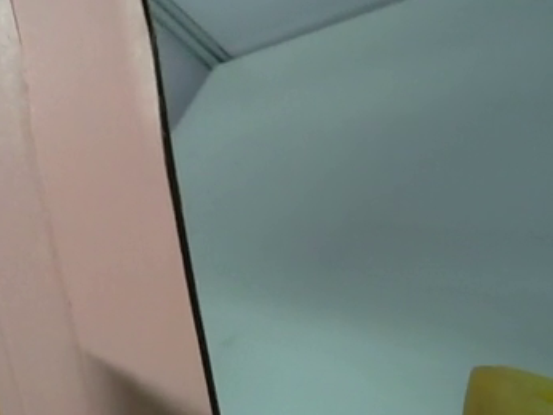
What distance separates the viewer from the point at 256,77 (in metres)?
0.77

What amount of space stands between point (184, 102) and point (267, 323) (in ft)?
1.68

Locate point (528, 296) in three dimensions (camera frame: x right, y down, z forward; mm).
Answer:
(130, 45, 340)

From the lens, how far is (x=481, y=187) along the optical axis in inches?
16.01

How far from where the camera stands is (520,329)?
0.33 m

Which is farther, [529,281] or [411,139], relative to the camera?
[411,139]

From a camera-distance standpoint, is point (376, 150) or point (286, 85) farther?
point (286, 85)

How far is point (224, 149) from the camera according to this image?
28.05 inches

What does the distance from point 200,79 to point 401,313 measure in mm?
606

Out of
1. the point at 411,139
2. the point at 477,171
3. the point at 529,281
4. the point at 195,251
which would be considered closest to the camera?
the point at 529,281

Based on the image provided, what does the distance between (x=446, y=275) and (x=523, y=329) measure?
6.2 centimetres

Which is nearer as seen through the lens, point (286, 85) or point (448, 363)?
point (448, 363)

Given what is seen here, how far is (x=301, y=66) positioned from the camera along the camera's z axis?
2.286 feet

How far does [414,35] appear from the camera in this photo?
56.9cm

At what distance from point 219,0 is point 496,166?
0.50 metres

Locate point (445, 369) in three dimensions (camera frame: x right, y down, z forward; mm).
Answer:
(89, 85, 348)

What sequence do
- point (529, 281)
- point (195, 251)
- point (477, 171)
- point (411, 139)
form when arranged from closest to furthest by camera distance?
point (529, 281), point (477, 171), point (411, 139), point (195, 251)

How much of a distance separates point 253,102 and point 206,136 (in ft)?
0.26

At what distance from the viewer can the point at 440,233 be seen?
0.41 m

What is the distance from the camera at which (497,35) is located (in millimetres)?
484

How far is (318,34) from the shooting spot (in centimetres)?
71.6

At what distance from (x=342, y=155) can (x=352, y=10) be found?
0.24 meters

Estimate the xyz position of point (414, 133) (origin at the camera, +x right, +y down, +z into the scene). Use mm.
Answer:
(105, -58, 486)
